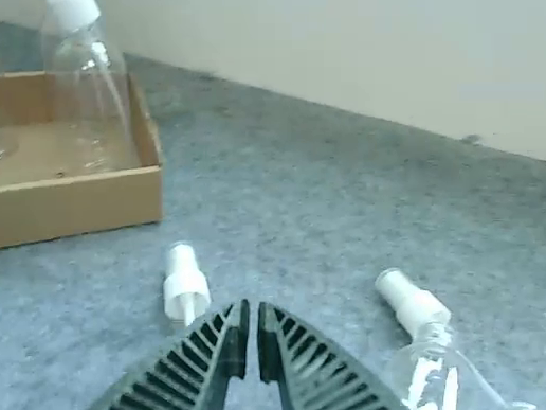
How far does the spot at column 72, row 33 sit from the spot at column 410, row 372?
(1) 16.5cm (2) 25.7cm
(2) 25.7cm
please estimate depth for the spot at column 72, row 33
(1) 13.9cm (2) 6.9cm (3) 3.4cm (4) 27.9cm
(4) 27.9cm
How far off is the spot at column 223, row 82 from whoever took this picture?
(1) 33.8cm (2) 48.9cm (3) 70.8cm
(2) 48.9cm
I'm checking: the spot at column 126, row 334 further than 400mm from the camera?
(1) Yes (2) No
(2) No
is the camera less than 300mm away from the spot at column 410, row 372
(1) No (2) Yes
(2) Yes
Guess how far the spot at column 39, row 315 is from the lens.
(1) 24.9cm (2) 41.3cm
(1) 24.9cm
